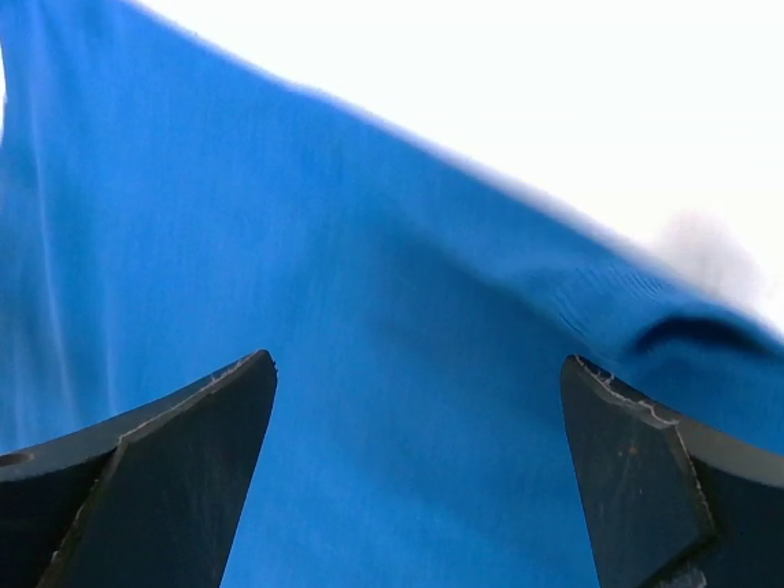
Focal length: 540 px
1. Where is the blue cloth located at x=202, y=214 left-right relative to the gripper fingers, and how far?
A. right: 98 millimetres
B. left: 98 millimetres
B. left: 98 millimetres
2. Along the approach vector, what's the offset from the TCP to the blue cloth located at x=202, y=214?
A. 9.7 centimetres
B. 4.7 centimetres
A. 9.7 centimetres
